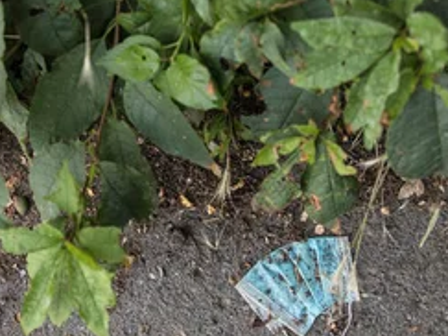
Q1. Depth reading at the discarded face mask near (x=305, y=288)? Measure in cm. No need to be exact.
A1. 136 cm.

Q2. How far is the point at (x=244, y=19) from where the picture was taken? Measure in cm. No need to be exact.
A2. 104 cm.

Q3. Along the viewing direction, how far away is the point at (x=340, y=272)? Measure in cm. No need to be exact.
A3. 136 cm.

